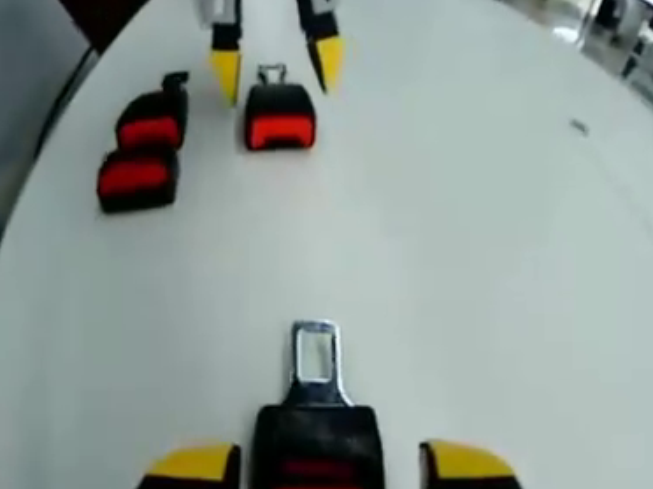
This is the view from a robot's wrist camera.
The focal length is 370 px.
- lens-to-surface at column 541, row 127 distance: 14.4 inches
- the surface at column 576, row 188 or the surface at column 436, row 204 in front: the surface at column 436, row 204
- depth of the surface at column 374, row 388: 6.3 inches
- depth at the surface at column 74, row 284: 6.9 inches
